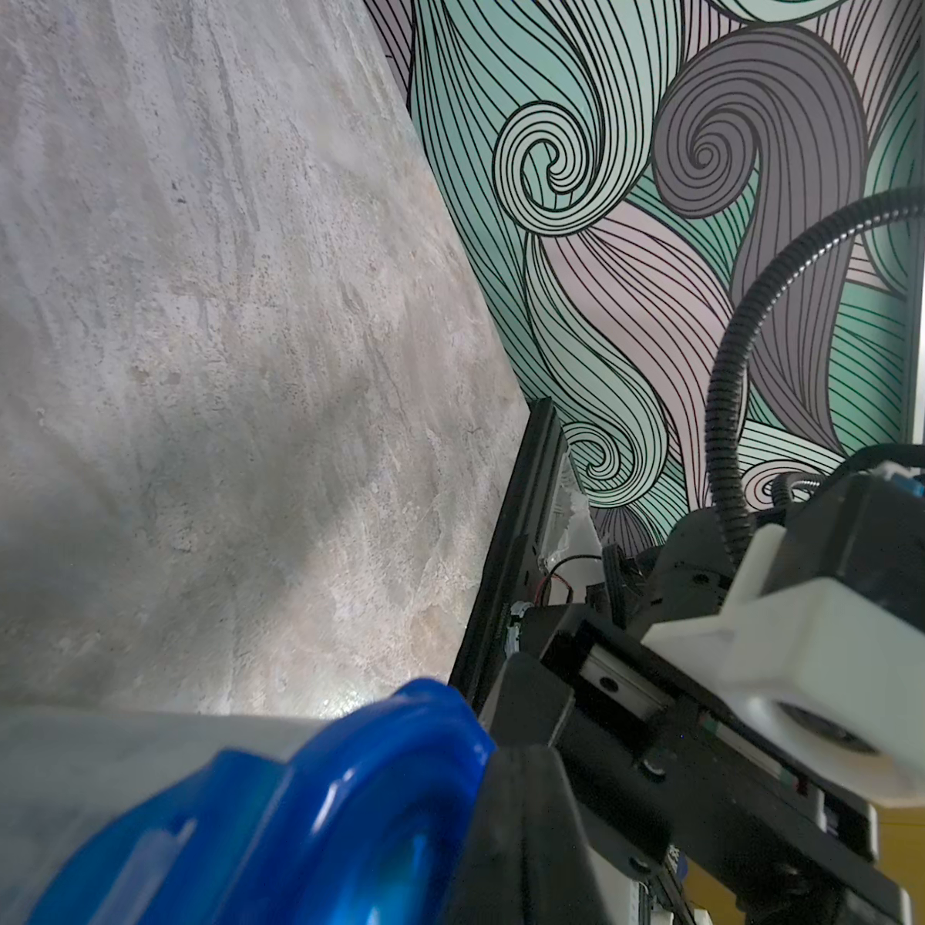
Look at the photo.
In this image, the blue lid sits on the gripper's left.
